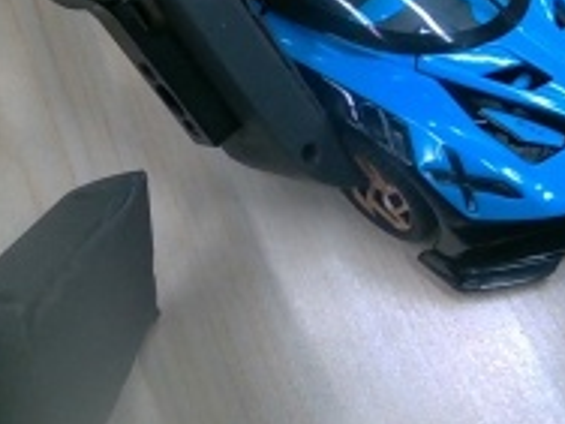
| front-most of point (x=169, y=124), point (x=344, y=416) | point (x=344, y=416) |
| point (x=139, y=19) camera range (meters) | 0.085 |
| camera depth of point (x=196, y=284) (meters) | 0.109 |
| point (x=398, y=383) distance to camera (meters) | 0.099 |
